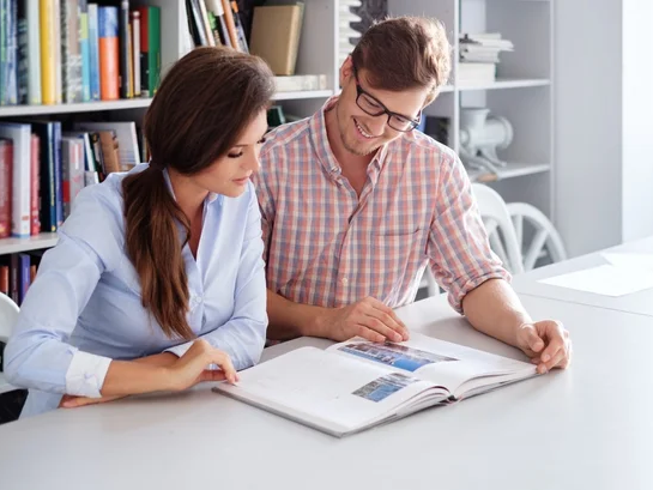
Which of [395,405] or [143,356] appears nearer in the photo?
[395,405]

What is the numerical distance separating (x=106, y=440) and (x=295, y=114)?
1908 millimetres

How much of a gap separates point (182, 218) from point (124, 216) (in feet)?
0.33

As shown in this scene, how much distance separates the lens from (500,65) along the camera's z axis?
4.01 m

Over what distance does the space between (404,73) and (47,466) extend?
3.14 feet

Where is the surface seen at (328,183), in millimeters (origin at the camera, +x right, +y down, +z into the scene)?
(5, -126, 2055)

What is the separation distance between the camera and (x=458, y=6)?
136 inches

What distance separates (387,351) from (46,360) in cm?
56

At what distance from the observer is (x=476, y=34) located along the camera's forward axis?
3647 millimetres

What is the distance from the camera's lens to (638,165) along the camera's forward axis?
382 cm

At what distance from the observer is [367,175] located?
2049 millimetres

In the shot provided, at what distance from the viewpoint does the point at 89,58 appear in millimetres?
2512

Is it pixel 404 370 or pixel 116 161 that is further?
pixel 116 161

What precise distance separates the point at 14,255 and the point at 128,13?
2.27ft

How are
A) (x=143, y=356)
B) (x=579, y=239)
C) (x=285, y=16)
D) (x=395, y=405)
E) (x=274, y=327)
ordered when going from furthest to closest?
1. (x=579, y=239)
2. (x=285, y=16)
3. (x=274, y=327)
4. (x=143, y=356)
5. (x=395, y=405)

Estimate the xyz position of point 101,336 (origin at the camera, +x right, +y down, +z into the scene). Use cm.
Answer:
(-38, 15, 167)

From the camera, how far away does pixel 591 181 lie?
3.85 meters

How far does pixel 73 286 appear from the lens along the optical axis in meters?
1.47

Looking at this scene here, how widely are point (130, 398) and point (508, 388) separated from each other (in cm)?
58

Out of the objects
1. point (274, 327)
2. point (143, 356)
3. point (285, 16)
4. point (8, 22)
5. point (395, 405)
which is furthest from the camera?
point (285, 16)

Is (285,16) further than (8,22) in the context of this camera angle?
Yes

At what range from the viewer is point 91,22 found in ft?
8.21

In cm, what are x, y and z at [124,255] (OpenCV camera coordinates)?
(-32, 2, 158)
